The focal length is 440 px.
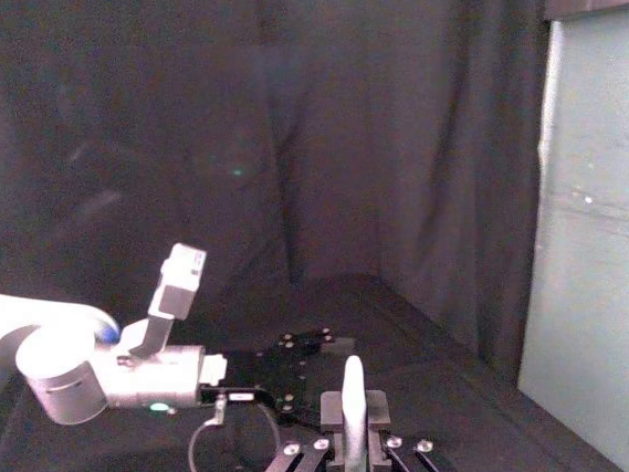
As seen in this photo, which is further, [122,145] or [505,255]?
[505,255]

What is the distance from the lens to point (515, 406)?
52.2 centimetres

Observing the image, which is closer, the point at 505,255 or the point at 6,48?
the point at 6,48

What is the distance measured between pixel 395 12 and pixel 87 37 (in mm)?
500

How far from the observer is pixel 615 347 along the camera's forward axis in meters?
0.74

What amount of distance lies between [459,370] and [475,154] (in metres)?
0.43

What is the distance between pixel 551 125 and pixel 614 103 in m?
0.12

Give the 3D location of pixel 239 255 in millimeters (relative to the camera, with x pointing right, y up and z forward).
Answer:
(-145, -39, 850)

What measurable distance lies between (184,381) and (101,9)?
0.59 m

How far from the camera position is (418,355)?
2.096ft

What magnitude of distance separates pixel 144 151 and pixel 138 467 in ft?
1.63

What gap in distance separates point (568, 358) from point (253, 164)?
0.71m

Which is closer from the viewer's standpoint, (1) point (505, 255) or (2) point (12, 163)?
(2) point (12, 163)

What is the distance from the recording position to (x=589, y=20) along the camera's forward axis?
698 millimetres

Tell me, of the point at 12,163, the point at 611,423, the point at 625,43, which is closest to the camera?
the point at 625,43

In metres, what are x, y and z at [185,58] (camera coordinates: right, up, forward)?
(-0.210, 0.290, 0.713)

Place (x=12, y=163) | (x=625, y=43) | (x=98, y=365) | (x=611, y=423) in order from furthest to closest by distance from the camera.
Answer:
(x=611, y=423) > (x=12, y=163) > (x=625, y=43) > (x=98, y=365)

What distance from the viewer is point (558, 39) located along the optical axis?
748 mm

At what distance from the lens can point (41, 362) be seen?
1.212 feet

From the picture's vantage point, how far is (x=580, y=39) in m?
0.72

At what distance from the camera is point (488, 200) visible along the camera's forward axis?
852 millimetres

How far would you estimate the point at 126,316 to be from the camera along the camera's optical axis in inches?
32.74

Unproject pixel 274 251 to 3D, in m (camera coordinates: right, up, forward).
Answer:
(-0.078, -0.031, 0.866)
